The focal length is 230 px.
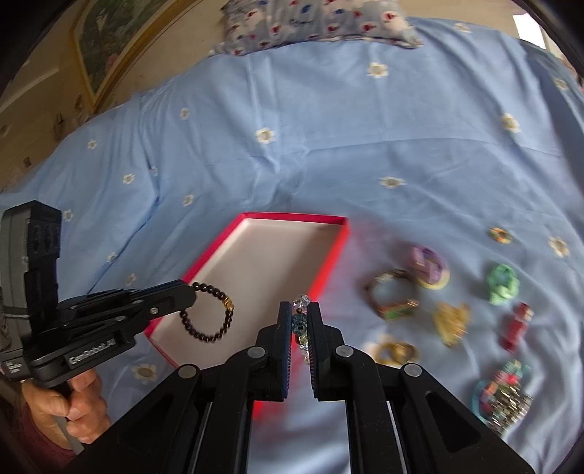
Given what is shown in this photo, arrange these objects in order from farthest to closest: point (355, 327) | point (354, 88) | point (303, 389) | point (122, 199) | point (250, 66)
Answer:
point (122, 199) > point (250, 66) > point (354, 88) > point (355, 327) > point (303, 389)

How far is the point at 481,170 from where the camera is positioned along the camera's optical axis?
0.969ft

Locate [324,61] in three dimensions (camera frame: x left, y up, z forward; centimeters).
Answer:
(-6.6, 45.5, 39.5)

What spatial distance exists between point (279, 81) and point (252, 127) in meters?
0.142

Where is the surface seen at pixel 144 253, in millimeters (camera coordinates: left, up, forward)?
(426, -10, 526)

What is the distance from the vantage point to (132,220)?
25.76 inches

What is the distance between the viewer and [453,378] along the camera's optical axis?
0.456ft

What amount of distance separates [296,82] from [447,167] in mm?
398

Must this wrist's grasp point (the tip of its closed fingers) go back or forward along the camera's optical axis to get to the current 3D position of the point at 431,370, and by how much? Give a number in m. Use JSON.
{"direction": "forward", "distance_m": 0.026}

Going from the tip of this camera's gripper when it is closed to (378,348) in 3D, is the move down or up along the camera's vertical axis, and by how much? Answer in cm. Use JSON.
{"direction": "down", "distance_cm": 6.0}

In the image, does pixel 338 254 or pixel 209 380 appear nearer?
pixel 209 380

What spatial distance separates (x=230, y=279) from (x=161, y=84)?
103.9cm

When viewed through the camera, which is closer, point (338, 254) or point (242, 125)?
point (338, 254)

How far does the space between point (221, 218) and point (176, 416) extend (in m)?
0.503

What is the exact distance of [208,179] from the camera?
608 mm

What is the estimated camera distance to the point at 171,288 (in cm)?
14.9

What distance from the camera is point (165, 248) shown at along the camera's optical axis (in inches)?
19.38

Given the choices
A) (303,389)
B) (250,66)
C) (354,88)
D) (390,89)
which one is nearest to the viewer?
(303,389)

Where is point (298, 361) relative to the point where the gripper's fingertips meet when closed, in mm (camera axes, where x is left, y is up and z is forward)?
(-1, -75, 77)

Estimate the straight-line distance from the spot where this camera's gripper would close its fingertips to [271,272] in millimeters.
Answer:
194

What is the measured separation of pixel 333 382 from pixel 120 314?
0.132 meters

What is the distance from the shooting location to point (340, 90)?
0.420 m

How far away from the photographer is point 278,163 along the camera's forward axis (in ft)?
1.694

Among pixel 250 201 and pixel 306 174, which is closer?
pixel 306 174

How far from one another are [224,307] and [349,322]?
0.561 feet

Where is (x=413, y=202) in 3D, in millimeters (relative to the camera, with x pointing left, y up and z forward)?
(-184, 75, 316)

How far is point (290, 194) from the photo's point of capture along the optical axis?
0.446 meters
